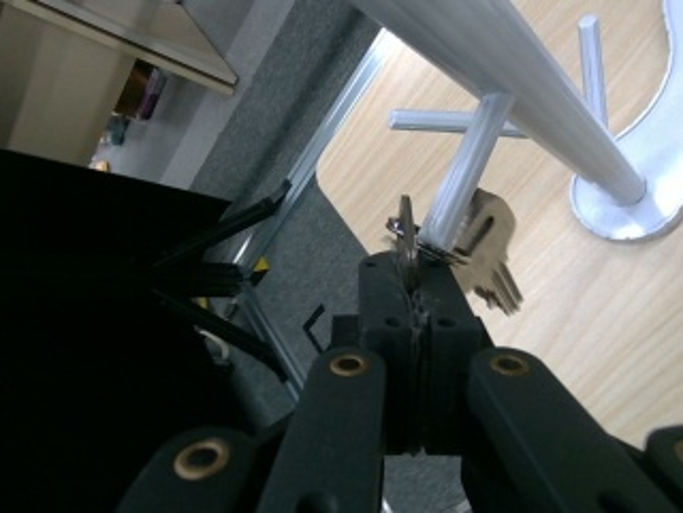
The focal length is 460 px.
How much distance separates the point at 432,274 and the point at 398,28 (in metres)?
0.051

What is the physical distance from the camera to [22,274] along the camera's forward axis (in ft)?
3.651

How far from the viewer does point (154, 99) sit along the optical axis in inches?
84.08

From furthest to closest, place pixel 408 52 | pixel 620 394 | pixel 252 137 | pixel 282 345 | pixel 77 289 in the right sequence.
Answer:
pixel 252 137 > pixel 282 345 > pixel 77 289 > pixel 408 52 > pixel 620 394

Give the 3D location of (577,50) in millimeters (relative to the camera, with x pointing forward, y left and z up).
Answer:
(285, -150, 131)

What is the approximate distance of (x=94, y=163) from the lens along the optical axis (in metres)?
2.406

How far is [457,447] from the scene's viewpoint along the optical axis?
8.1cm

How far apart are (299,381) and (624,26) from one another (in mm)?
1215

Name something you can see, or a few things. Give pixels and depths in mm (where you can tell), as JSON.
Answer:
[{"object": "short peg", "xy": [466, 165], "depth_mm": 87}, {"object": "key", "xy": [487, 249]}]

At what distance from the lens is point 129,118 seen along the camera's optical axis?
2.289 metres

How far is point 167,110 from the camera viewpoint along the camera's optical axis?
80.36 inches

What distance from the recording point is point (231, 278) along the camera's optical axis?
1.570 m

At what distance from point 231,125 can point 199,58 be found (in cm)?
24.4

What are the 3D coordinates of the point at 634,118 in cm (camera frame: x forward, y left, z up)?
(26.1, -17.2, 8.1)

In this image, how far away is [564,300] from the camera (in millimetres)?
280

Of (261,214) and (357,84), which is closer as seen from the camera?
(357,84)

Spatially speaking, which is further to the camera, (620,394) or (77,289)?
(77,289)

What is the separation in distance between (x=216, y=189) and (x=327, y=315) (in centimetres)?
74.2
